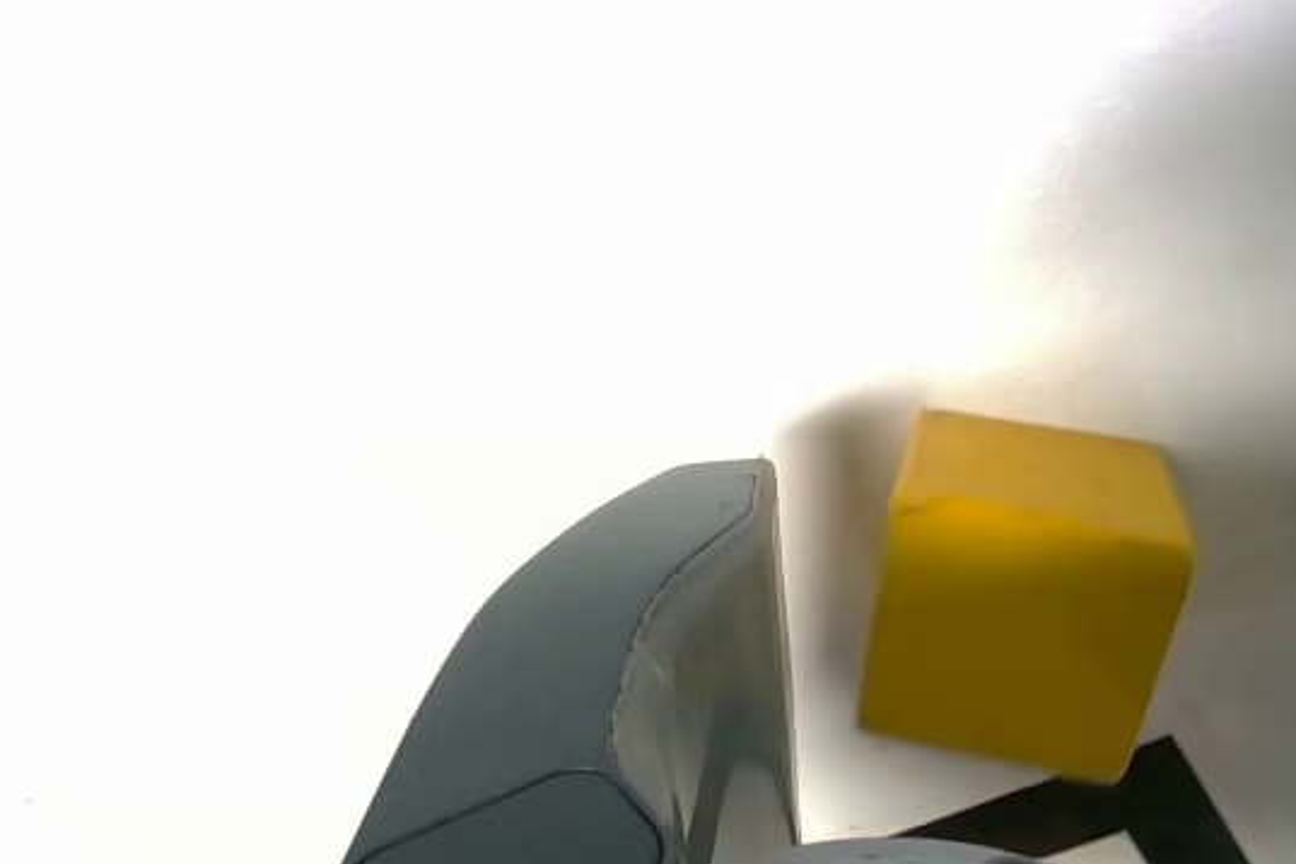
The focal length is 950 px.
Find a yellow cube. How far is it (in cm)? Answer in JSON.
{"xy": [1026, 594], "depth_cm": 12.5}
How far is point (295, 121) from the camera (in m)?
0.16
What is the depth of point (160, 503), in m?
0.21
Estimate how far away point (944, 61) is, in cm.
13.6
